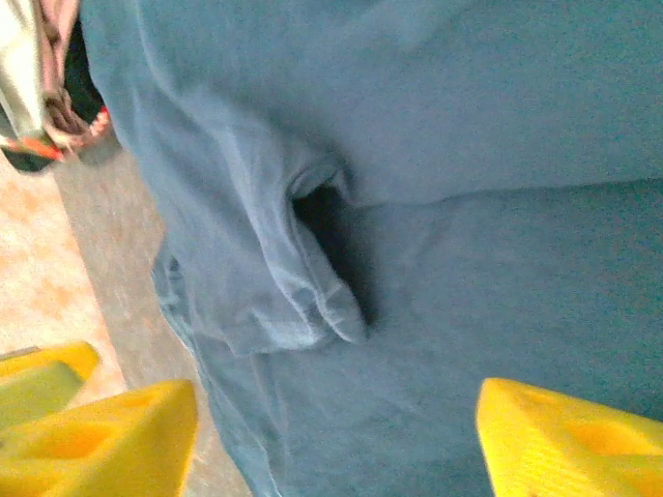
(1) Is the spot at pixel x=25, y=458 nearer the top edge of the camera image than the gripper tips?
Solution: nope
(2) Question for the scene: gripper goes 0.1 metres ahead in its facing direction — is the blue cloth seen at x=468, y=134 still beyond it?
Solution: nope
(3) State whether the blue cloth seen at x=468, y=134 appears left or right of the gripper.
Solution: right
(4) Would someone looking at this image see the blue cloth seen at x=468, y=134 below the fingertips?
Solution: nope
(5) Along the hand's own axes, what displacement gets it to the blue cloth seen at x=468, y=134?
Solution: 0.043 metres right / 0.048 metres up / 0.065 metres forward
